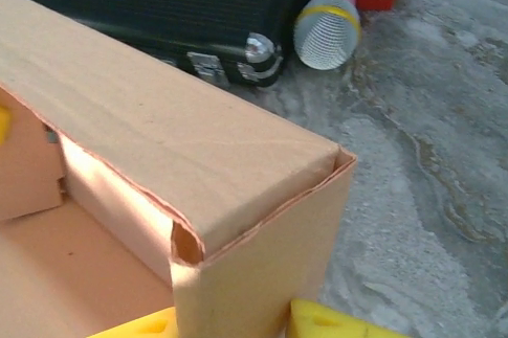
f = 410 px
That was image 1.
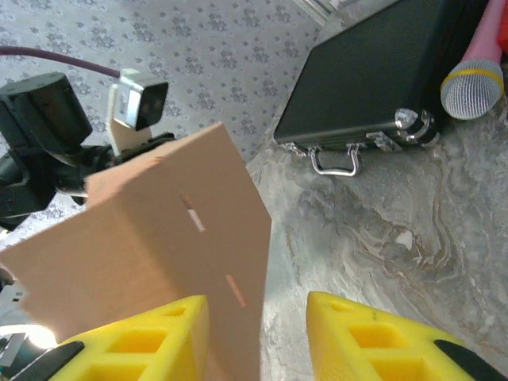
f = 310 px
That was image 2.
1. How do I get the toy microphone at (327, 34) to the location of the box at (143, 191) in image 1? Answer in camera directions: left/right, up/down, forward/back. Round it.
Left by 0.08 m, then down by 0.10 m, then back by 0.23 m
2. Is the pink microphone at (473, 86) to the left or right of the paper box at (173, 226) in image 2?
Right
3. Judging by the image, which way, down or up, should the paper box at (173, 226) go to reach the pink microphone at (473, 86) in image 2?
Up
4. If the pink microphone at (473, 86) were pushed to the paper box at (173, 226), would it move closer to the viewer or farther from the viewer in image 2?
Closer
